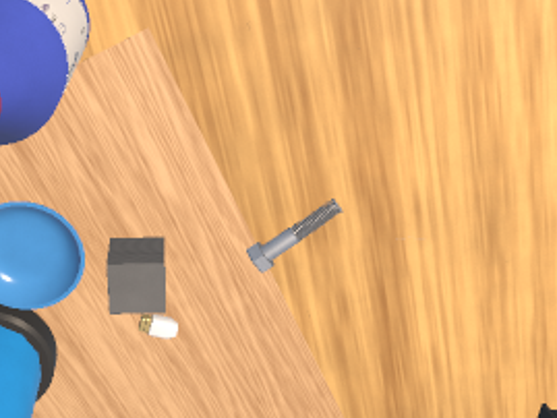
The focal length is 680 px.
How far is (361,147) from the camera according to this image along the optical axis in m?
0.45

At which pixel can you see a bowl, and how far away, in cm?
(23,255), 44.1 cm

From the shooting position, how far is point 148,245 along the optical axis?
1.458ft

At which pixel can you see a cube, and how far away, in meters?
[135, 276], 0.424 meters

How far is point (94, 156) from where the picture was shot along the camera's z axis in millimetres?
424

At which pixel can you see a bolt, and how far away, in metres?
(290,236), 0.456 metres

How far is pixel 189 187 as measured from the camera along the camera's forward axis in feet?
1.46

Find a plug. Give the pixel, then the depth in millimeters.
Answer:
(158, 325), 474 millimeters

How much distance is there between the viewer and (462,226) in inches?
19.29
